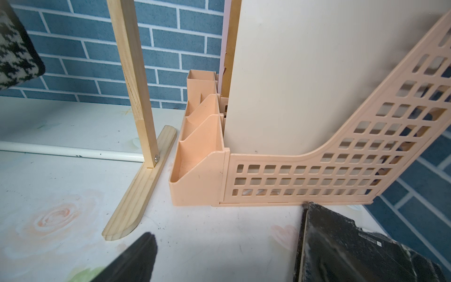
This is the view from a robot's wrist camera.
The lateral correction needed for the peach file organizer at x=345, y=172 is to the right.
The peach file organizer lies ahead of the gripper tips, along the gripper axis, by 11.9 centimeters.
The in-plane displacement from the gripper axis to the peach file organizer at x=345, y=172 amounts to 16.0 centimeters to the right and 3.9 centimeters down.
